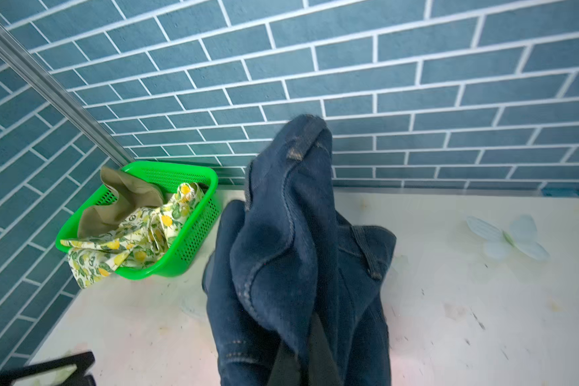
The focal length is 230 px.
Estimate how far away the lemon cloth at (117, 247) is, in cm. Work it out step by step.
Actual size ≈ 28.5 cm
Edge pixels: (71, 269), (191, 212)
Size in the image = √((191 − 71)² + (269 − 212)²) = 133 px
Distance from the camera = focal length × actual size / size in the image = 230 × 28.5 / 133 = 49.3 cm
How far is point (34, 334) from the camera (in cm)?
53.3
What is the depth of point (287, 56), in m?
0.364
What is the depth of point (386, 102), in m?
0.380
